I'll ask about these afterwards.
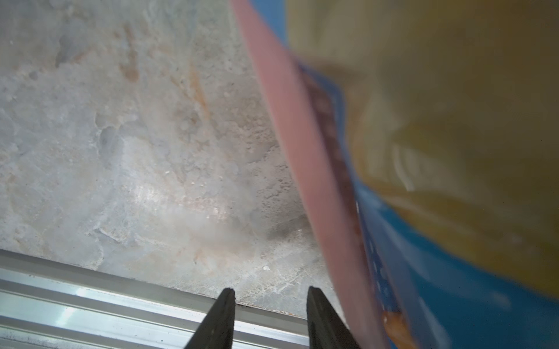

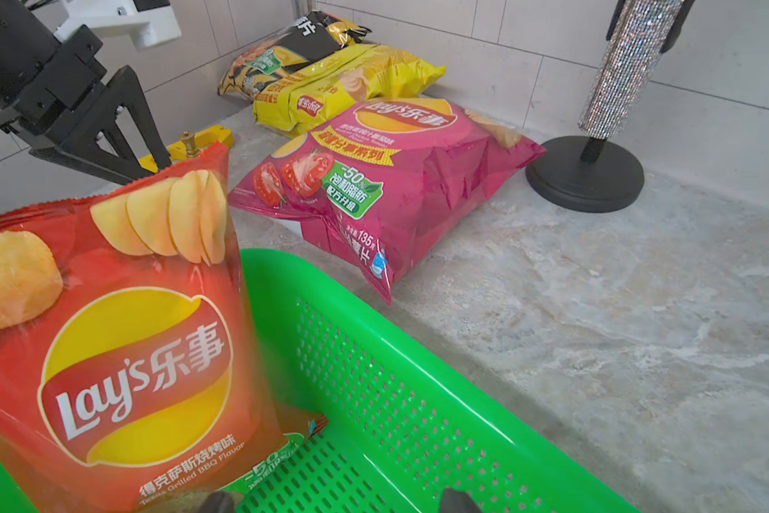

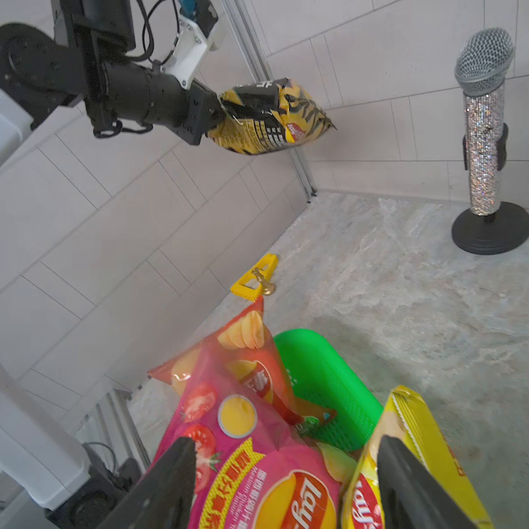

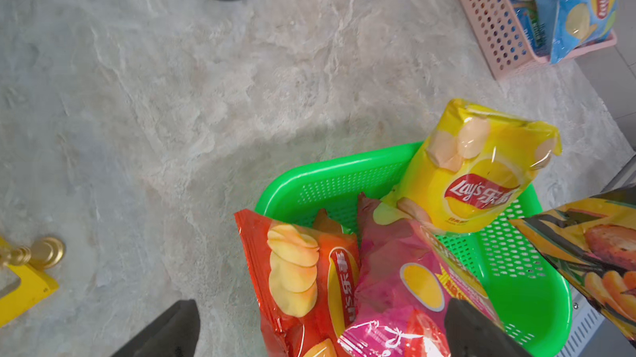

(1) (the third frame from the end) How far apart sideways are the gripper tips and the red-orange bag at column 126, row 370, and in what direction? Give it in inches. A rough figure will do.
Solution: 4 in left
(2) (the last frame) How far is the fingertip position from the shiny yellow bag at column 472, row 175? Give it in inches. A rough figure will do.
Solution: roughly 10 in
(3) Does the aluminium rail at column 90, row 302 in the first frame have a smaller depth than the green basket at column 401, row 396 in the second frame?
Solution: yes
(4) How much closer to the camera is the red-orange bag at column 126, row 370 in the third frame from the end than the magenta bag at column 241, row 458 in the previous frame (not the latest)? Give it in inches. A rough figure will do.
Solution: 4 in
